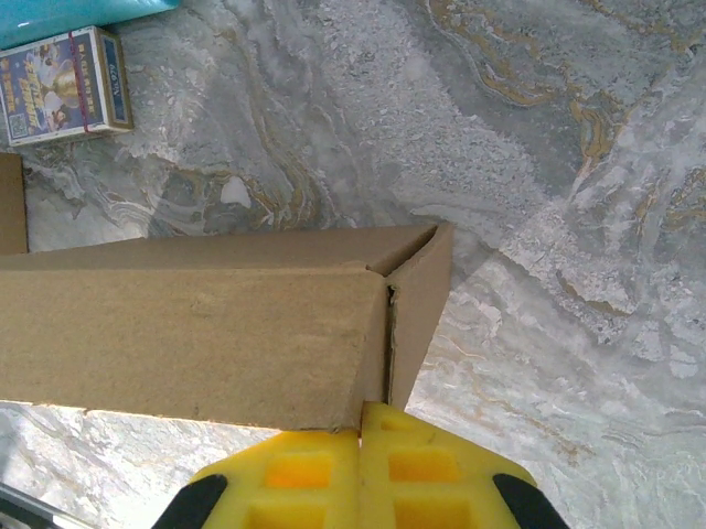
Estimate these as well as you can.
- How far to go forward till I'm level with the paper box at (13,219)? Use a full sentence.
- The approach-axis offset between the TCP and the paper box at (13,219) is 0.225m.
- How far must I translate sideways so my jaws align with the paper box at (13,219)? Use a full sentence.
- Measured sideways from the fingers, the position of the paper box at (13,219) is 0.247m to the left.
